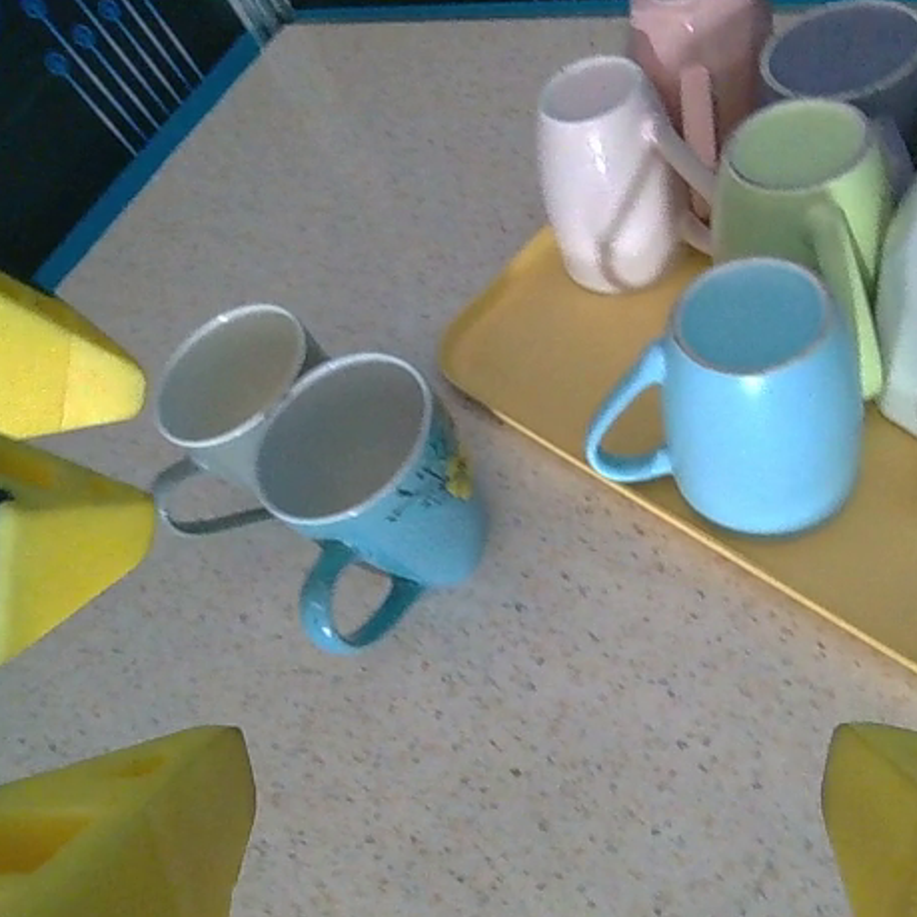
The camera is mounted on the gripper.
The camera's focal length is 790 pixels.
Coming at the light green mug at 802,186 from the side nearest the gripper: is that from the left or right in the image?
=> Left.
Someone directly behind the camera, looking where it looks, wants to face the dark violet mug at 852,58. Should they turn right or left?
=> Right.
When a scanner sweeps this picture from top to bottom, does it reach the light green mug at 802,186 earlier than the light blue mug at 762,406?
=> Yes.
If the light green mug at 802,186 is the target, is a leftward correction in the camera view the wrong move?
=> Yes.
When the dark violet mug at 852,58 is dragged toward the photo's centre, which side of it trails, right or left?
=> Right.
